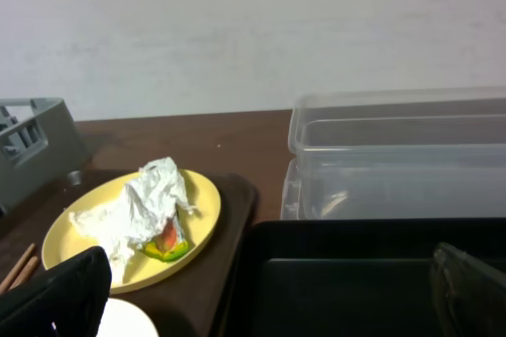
the yellow plate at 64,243 left/right of gripper - Left.
the black tray at 333,277 left/right of gripper - Right.
Wrist image vertical direction from the gripper's centerline for the black tray at 333,277 - Down.
the black tray at 333,277 camera range - 285 millimeters.
gripper advance to level with the yellow plate - 198 millimeters.
